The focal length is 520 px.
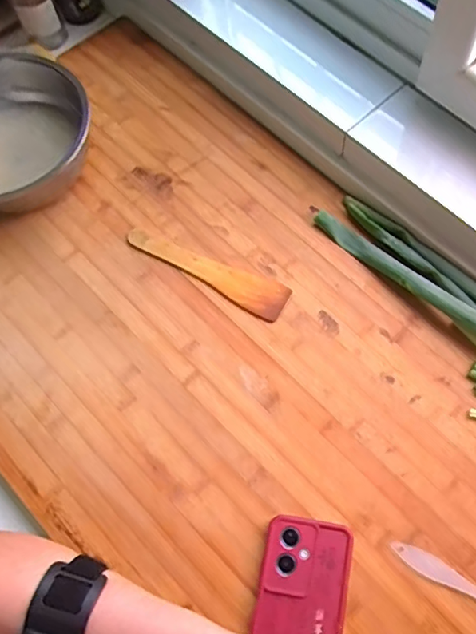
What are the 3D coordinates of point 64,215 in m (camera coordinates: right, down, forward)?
(-0.200, -0.115, 0.639)

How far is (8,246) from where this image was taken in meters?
0.634

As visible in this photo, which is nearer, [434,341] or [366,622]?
[366,622]

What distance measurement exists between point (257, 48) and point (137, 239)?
421mm

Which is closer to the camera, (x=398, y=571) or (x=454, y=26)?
(x=398, y=571)

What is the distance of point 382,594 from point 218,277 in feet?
1.189

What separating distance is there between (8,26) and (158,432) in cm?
60.5

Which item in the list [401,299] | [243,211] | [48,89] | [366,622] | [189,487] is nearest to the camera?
[366,622]

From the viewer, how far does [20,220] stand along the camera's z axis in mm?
638

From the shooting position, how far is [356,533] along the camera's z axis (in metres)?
0.458

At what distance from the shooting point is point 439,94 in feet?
1.935

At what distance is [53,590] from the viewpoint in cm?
30.2

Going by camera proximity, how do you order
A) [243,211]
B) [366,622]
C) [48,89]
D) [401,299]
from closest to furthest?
[366,622], [401,299], [243,211], [48,89]

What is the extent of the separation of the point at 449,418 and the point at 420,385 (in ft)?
0.146

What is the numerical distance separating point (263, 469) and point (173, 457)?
90 mm

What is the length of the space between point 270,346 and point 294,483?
144 millimetres

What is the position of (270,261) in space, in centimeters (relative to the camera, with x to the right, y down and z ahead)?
(3.8, -6.1, 59.5)

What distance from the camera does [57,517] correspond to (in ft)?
1.641

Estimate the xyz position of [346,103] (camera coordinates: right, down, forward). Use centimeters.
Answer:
(19.7, -38.0, 96.1)

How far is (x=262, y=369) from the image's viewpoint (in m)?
0.532

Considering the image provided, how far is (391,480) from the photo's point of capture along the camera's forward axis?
1.567 ft

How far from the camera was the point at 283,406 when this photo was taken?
51.6cm

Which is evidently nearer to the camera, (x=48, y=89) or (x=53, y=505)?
(x=53, y=505)
